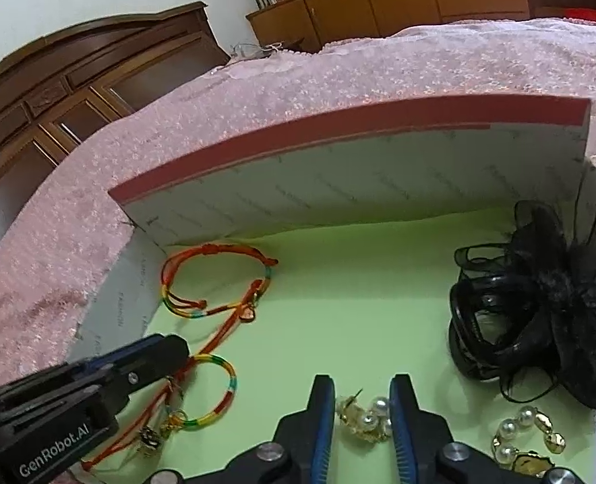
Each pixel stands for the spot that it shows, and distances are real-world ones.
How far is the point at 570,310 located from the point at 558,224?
0.034 m

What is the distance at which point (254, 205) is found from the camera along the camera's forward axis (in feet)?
0.646

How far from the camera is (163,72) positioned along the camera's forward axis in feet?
4.273

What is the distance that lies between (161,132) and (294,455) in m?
0.669

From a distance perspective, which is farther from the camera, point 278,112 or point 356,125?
point 278,112

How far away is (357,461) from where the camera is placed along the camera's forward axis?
0.115m

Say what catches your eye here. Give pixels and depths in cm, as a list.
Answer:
- black feather hair clip [537, 312]: 9.3 cm
- matching pearl earring [528, 441]: 9.0 cm
- green liner [359, 289]: 17.5 cm

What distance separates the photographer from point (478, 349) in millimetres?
100

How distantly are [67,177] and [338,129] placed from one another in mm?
720

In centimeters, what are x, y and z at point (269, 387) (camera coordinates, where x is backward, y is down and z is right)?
(-15.6, 6.8, -1.5)

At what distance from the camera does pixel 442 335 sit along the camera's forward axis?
0.138 m

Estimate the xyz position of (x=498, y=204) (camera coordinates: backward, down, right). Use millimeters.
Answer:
(-141, -20, 89)

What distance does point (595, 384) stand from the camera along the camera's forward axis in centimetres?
7.7

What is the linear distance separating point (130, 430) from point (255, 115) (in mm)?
414

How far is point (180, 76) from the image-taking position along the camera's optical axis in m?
1.374

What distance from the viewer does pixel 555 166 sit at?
0.114 meters

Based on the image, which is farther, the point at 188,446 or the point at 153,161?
the point at 153,161

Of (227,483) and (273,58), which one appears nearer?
(227,483)
